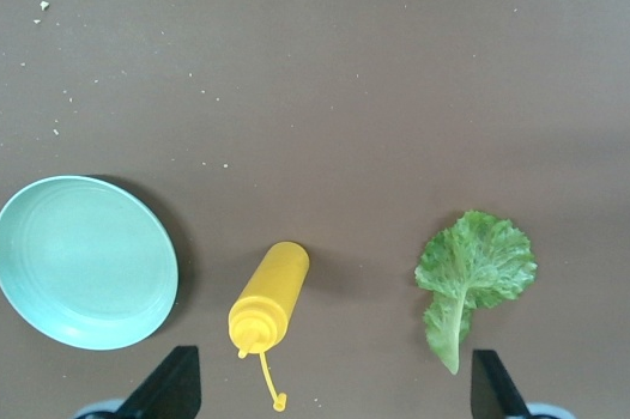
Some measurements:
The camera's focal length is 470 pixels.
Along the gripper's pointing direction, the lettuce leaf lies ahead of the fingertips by 310 millimeters.
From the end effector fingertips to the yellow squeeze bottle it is 207 millimeters.
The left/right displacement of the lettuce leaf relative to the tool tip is 125 millimeters right.
